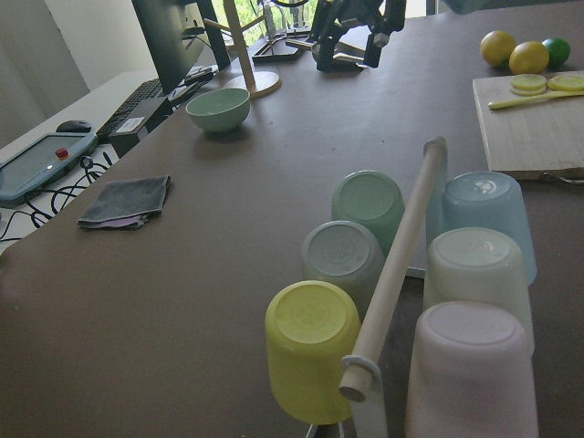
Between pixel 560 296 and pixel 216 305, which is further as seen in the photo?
pixel 216 305

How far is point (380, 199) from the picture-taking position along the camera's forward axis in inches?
13.64

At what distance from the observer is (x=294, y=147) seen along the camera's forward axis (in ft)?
2.536

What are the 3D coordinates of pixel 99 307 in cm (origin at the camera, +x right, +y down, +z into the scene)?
(-24.3, 10.9, 53.3)

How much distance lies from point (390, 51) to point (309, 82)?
0.244 m

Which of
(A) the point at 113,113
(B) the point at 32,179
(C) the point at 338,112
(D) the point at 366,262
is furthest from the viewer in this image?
(A) the point at 113,113

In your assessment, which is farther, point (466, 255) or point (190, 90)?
point (190, 90)

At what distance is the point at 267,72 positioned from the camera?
3.590 feet

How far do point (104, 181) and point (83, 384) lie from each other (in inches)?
18.05

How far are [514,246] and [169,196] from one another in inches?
22.48

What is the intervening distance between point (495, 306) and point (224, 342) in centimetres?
28.9

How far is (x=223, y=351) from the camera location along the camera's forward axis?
1.460ft

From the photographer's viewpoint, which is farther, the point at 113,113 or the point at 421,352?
the point at 113,113

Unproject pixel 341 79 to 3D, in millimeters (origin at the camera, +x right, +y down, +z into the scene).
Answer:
(116, -333, 997)

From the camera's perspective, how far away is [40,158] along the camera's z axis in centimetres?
112.2

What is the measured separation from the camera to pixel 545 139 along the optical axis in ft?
2.034

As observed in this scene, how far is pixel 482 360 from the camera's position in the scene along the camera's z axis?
21.4 cm

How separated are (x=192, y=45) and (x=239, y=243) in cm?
88.1

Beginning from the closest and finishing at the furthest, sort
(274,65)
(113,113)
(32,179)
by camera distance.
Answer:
(32,179) → (274,65) → (113,113)

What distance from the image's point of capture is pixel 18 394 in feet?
1.476

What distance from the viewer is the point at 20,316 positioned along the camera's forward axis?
54.8cm

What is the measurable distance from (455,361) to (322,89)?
83.8cm

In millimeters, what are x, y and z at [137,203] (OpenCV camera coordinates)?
(-257, -31, 703)
